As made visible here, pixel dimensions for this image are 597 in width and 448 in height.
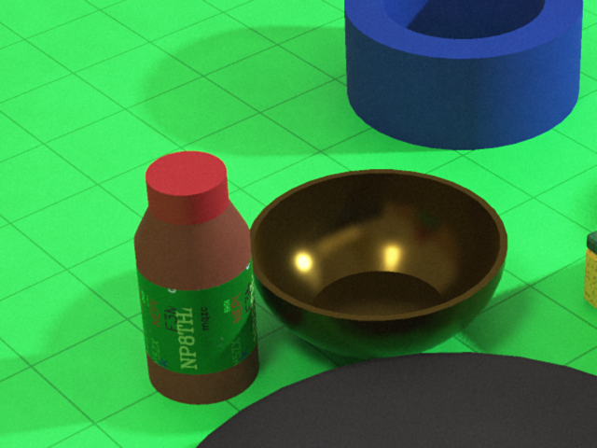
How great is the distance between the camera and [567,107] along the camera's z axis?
0.900 metres

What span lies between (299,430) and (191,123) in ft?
0.814

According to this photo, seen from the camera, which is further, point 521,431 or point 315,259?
point 315,259

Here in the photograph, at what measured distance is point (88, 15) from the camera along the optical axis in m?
1.005

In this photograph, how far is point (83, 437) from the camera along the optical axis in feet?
2.395

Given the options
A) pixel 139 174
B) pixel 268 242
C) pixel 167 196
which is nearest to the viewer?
pixel 167 196

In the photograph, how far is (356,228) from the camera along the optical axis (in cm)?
80.6

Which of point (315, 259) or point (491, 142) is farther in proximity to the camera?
point (491, 142)

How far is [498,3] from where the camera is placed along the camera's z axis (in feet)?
3.079

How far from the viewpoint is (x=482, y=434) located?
0.707 m

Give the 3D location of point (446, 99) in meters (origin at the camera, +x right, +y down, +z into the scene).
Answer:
(0.066, -0.056, 0.869)

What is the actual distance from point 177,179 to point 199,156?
1.7cm

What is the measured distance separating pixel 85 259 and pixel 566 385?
226 millimetres

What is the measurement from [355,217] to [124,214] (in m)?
0.111

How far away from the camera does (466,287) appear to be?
778 mm

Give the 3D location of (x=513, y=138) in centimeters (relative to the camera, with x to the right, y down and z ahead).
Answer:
(9.8, -3.9, 88.3)

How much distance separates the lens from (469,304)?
2.394 feet
